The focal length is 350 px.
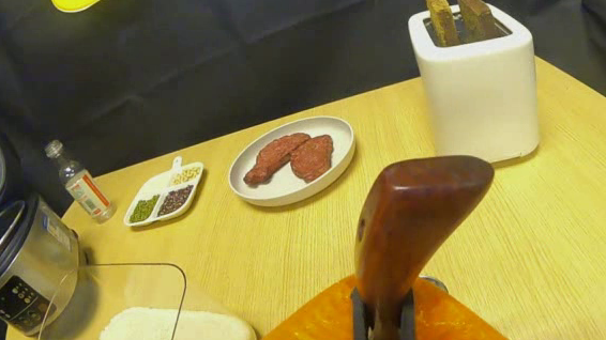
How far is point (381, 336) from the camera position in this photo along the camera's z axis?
10.5 cm

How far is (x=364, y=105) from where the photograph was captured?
0.613 meters

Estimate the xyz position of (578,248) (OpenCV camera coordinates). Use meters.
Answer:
(0.232, 0.090, 0.225)

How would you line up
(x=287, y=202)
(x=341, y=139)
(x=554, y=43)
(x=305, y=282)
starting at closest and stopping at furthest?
(x=305, y=282)
(x=287, y=202)
(x=341, y=139)
(x=554, y=43)

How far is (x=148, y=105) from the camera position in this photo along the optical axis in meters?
0.777

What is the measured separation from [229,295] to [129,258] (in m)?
0.242

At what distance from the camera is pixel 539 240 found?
0.841 ft

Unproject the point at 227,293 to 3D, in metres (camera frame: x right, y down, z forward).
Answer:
(-0.093, 0.160, 0.368)

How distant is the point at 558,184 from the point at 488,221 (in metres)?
0.092

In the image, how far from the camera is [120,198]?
69.2 cm

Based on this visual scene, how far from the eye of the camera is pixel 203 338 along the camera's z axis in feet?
0.966

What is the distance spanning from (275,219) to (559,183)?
0.343 meters

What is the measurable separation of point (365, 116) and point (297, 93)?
0.830 feet

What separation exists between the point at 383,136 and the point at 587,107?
0.308 metres

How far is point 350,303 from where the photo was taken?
115mm

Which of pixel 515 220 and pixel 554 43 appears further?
pixel 554 43

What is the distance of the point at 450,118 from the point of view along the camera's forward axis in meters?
0.332

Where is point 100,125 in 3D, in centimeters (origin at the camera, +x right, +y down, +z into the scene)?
(-54.9, -10.7, 79.4)

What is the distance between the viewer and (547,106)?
1.269 feet

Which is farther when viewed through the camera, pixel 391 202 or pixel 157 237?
pixel 157 237

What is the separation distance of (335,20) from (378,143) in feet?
1.242

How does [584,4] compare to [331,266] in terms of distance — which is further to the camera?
[584,4]

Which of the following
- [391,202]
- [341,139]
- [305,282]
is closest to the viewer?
[391,202]
